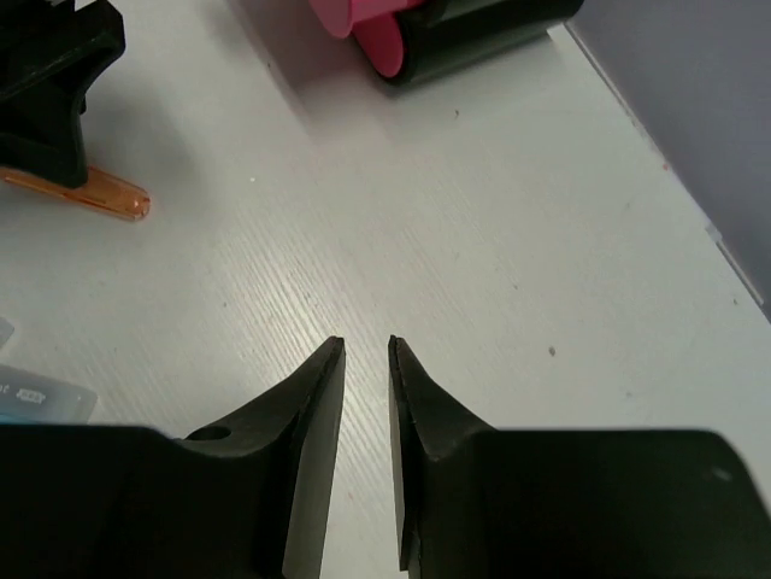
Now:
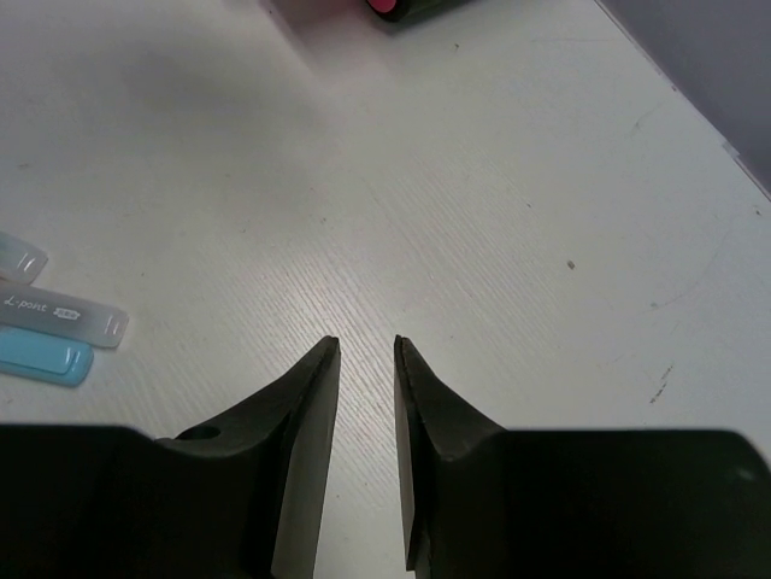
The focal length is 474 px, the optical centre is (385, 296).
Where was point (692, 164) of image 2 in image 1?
[677, 248]
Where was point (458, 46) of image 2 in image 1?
[458, 113]
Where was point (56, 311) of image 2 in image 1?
[19, 393]
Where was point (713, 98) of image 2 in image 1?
[702, 181]
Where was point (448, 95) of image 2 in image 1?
[444, 166]
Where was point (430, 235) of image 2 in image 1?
[415, 316]
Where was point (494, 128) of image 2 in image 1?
[488, 203]
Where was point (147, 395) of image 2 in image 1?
hidden
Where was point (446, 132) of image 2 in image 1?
[439, 205]
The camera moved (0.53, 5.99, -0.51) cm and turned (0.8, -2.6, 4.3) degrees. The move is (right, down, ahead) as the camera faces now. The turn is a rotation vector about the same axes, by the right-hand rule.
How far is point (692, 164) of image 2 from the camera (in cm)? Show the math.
Same point in image 1: (677, 248)
Lens distortion: small
Corrected for the turn = (677, 248) rotated by (-0.8, 2.6, -4.3) degrees = (703, 230)
Shift in y = 230 - 164 = 66 px
Pixels from centre = 230 - 296 = -66 px
Depth = (focal length * move down - pixels from centre * move ahead) / shift = (474 * 5.99 - (-66) * (-0.51)) / 66 = (2839.26 - 33.66) / 66 = 2805.6 / 66 = 42.5 cm
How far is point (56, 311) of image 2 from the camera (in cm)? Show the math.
Same point in image 1: (19, 393)
Lens distortion: small
Corrected for the turn = (19, 393) rotated by (-0.8, 2.6, -4.3) degrees = (59, 422)
Shift in y = 422 - 311 = 111 px
Pixels from centre = 422 - 296 = 126 px
Depth = (focal length * move down - pixels from centre * move ahead) / shift = (474 * 5.99 - 126 * (-0.51)) / 111 = (2839.26 - (-64.26)) / 111 = 2903.52 / 111 = 26.2 cm
